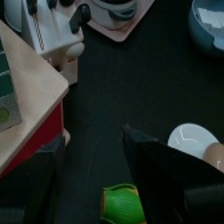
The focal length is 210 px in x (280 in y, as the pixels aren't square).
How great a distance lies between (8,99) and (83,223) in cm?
19.3

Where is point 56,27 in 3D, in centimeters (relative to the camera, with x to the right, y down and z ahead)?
(-8.2, -9.5, 30.2)

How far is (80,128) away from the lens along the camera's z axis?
385mm

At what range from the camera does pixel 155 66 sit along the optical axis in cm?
47.7

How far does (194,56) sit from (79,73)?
27.2 centimetres

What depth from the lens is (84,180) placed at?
0.35 m

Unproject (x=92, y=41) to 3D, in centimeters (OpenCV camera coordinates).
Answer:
(-4.5, -12.1, 47.9)

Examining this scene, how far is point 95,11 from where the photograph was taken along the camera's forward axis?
1.590ft

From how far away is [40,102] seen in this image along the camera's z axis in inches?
9.71

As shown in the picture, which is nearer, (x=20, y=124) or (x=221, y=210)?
(x=221, y=210)

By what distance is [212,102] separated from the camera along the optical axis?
0.46 m

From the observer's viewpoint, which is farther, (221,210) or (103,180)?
(103,180)

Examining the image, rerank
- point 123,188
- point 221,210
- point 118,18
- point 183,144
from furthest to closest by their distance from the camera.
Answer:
point 118,18
point 183,144
point 123,188
point 221,210

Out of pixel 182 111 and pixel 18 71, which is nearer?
pixel 18 71

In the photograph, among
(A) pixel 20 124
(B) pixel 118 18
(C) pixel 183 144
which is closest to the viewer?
(A) pixel 20 124

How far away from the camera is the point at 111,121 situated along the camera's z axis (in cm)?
40.2

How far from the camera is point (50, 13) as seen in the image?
0.984 feet

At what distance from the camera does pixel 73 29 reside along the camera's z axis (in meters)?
0.30

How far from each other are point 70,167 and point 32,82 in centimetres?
14.1

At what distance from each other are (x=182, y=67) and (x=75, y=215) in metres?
0.33

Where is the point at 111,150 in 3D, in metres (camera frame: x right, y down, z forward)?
(-0.002, 0.051, 0.378)

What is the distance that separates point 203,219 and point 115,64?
0.40 m

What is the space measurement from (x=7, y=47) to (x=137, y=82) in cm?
26.7
